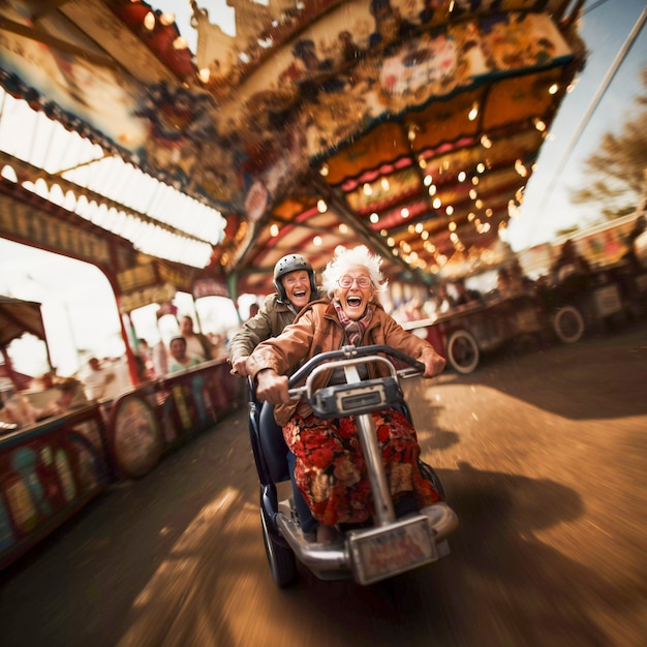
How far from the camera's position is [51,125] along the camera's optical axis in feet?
11.8

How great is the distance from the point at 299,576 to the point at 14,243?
399 cm

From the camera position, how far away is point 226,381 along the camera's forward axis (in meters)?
7.17

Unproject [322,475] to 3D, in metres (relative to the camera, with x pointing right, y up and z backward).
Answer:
(0.00, -0.56, -1.44)

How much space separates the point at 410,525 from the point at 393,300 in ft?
50.1

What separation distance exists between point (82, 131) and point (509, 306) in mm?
6332

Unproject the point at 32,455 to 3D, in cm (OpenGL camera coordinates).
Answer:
(-231, -105, -309)

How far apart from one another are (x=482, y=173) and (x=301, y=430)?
5.99m

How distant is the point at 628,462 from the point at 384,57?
431 cm

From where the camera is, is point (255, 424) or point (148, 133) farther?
point (148, 133)

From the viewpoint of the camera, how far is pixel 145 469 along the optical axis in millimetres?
4277

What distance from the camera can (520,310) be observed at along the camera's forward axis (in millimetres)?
6480

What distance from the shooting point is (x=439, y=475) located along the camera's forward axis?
257cm

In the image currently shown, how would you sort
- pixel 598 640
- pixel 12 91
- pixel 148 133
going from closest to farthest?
pixel 598 640 < pixel 12 91 < pixel 148 133

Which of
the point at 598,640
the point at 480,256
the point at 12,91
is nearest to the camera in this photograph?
the point at 598,640

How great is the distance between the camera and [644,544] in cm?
148

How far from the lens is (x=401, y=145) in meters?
5.15

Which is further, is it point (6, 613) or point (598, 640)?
point (6, 613)

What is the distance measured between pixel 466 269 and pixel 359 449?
1188 cm

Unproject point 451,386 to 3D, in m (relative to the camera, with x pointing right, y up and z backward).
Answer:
(1.74, -0.85, -5.30)

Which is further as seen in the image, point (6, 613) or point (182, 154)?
point (182, 154)

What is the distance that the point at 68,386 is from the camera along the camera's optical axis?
155 inches

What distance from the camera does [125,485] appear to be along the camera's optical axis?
13.1 feet
